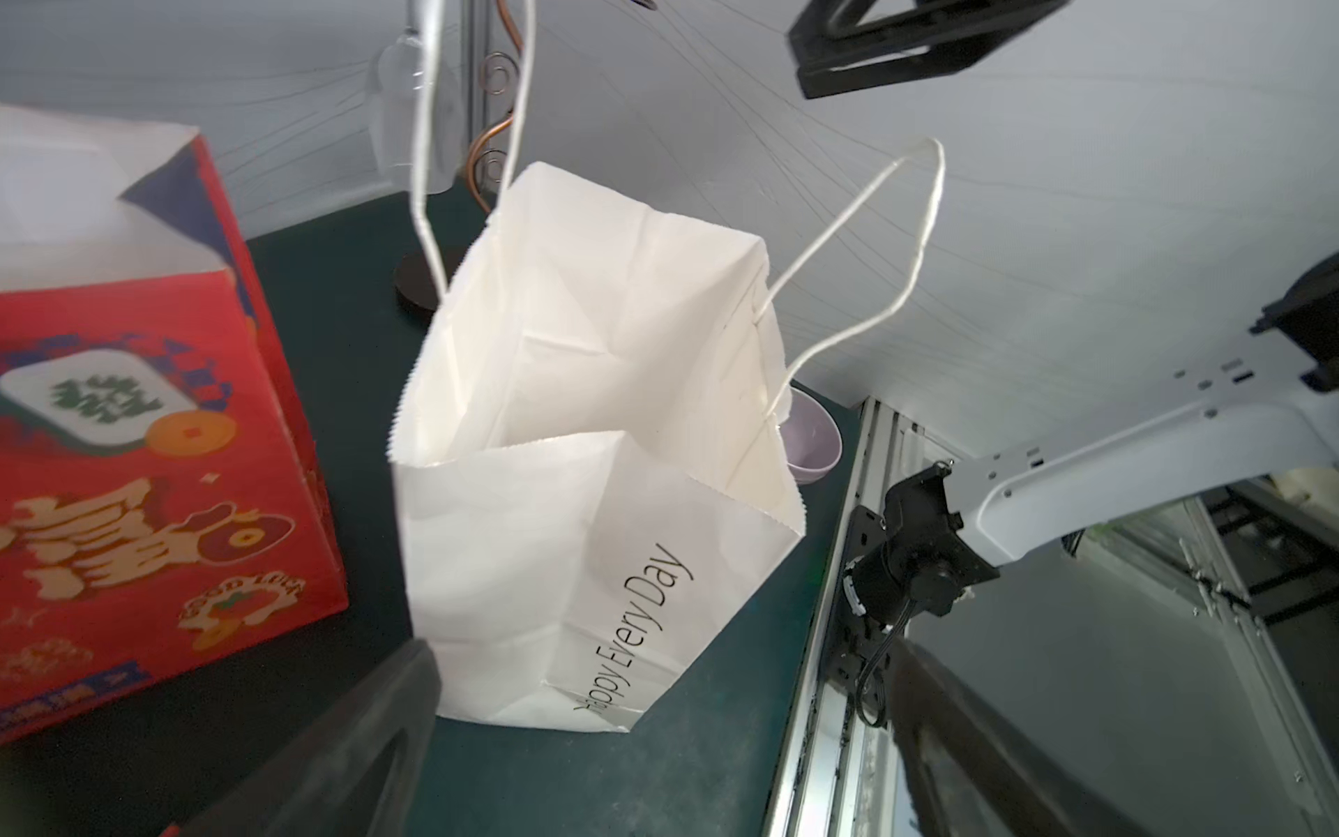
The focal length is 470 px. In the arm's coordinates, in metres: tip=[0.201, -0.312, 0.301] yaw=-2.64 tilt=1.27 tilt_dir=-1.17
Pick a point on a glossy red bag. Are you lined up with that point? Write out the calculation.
Glossy red bag: at (144, 464)
Going straight down, the gripper lands at: (527, 829)
Offset right in the image ≈ -0.186 m
Offset up in the image ≈ 0.087 m
Image right, in the arm's axes = (cos(yaw), sin(yaw)) = (cos(-2.64), sin(-2.64)) = (-0.877, -0.481)
Image up, in the arm's axes = (-sin(yaw), cos(yaw)) = (0.481, -0.877)
Move = offset right · image right + offset up · image up = -0.186 · (-0.877, -0.481) + 0.087 · (0.481, -0.877) = (0.205, 0.013) m
Goal = tip + move = (0.201, -0.312) + (0.205, 0.013) = (0.406, -0.299) m
Length of the move = √(0.205² + 0.013²) = 0.205 m
Lined up (within 0.02 m)? 0.205 ≥ 0.02, so no
